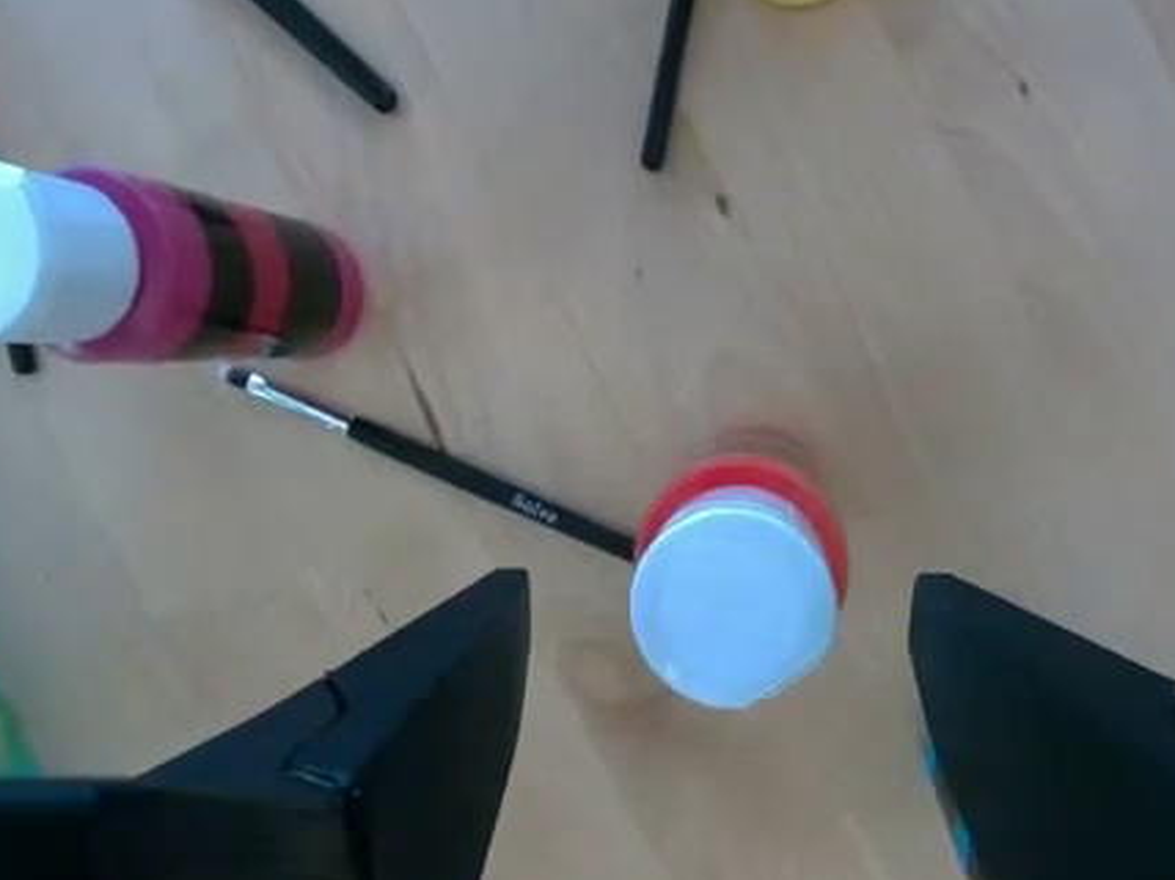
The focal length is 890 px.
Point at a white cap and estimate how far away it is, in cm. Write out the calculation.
Pixel: (6, 248)
Opposite edges: (4, 338), (11, 165)
Apparent span = √((11 - 4)² + (338 - 165)²) = 173 px
Actual span ≈ 2.5 cm
Depth = focal length · actual span / apparent span = 890 · 2.5 / 173 = 12.9 cm
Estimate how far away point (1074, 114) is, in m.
0.193
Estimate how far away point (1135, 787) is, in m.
0.065
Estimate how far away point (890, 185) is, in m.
0.201
